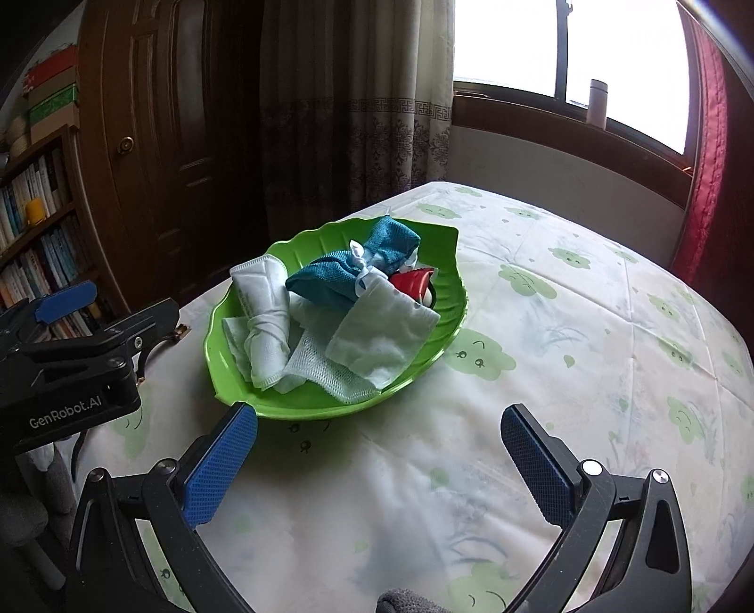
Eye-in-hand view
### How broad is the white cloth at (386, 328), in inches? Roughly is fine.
Roughly 2 inches.

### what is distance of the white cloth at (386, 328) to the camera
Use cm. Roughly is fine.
Roughly 17 centimeters.

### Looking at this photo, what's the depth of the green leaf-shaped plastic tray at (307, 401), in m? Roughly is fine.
Roughly 0.16 meters.

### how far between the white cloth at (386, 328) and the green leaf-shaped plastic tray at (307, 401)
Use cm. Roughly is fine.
Roughly 6 centimeters.

